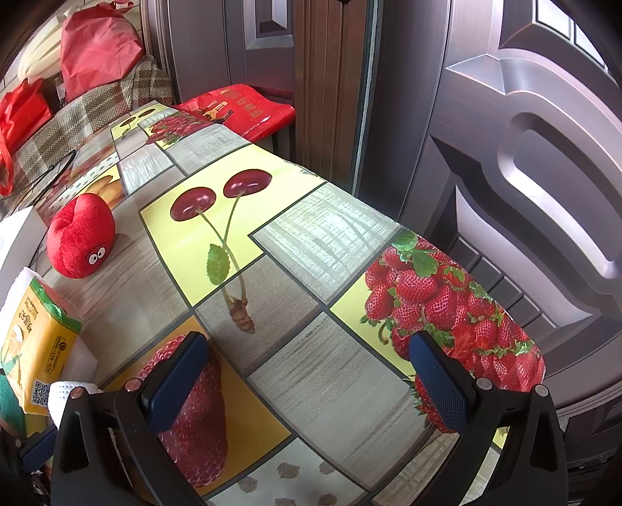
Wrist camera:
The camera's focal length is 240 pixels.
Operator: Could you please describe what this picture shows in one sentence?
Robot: A gripper reaches over a table with a fruit-patterned covering, which holds a red plush toy with eyes, a yellow and green carton and a red packet, with a grey panelled door to the right.
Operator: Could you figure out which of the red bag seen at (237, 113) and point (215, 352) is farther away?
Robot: The red bag seen at (237, 113)
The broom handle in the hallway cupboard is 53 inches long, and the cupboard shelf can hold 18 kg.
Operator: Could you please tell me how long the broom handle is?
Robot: The broom handle is 53 inches long.
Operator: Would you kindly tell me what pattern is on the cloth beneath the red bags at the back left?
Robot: It has a checked pattern.
